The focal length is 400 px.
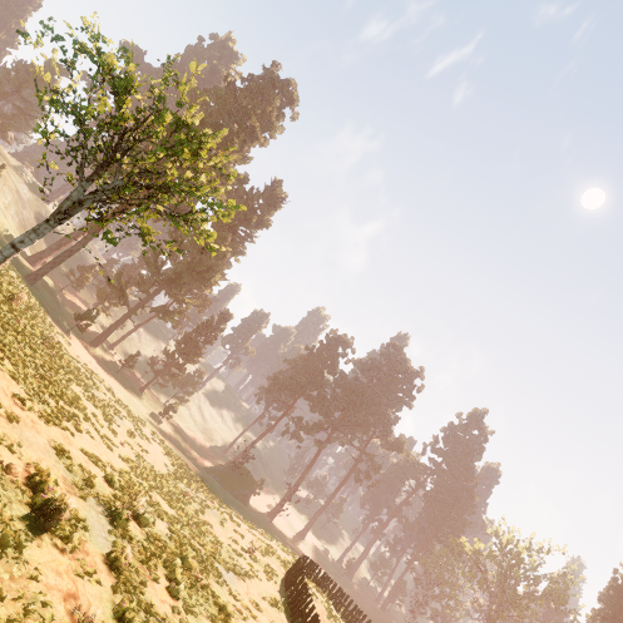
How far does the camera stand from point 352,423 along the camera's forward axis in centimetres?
7101

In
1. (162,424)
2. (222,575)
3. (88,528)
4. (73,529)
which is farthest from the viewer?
(162,424)

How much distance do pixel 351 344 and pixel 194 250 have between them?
31603 millimetres

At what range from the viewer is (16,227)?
57452mm

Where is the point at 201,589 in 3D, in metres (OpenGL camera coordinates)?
(-3.21, -8.11, -11.44)

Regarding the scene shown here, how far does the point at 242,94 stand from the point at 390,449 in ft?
194

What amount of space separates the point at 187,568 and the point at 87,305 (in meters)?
64.3

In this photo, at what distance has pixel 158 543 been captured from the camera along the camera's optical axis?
11735mm

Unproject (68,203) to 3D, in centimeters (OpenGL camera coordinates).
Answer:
(-729, 322, -1204)

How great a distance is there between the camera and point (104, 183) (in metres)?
13.4

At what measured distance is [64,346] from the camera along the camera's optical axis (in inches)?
1143

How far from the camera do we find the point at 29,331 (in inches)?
773

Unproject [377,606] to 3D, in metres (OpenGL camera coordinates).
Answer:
(11.94, -52.96, -70.78)

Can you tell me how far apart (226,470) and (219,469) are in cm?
83

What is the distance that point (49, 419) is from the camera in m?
12.1

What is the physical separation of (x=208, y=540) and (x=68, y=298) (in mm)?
50177

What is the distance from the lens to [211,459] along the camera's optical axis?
6327 centimetres

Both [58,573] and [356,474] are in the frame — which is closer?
[58,573]

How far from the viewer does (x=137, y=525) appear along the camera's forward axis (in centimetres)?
1155

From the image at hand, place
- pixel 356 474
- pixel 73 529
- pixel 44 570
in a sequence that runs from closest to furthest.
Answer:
pixel 44 570 < pixel 73 529 < pixel 356 474

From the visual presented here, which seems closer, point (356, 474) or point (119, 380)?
point (119, 380)

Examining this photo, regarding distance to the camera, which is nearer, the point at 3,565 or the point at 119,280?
the point at 3,565

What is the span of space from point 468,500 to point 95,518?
77.7 metres
